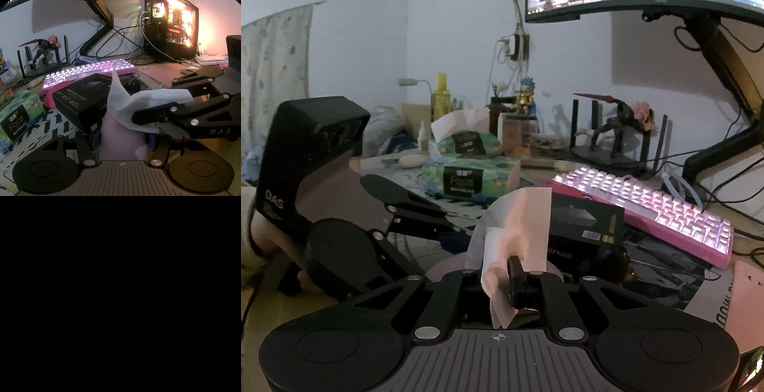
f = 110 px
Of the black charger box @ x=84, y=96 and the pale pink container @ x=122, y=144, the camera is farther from the black charger box.
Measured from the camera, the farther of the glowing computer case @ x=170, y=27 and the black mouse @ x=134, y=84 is the glowing computer case.
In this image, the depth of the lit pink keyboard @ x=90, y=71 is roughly 32.2 cm.
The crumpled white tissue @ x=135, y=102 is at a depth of 11.2 cm.
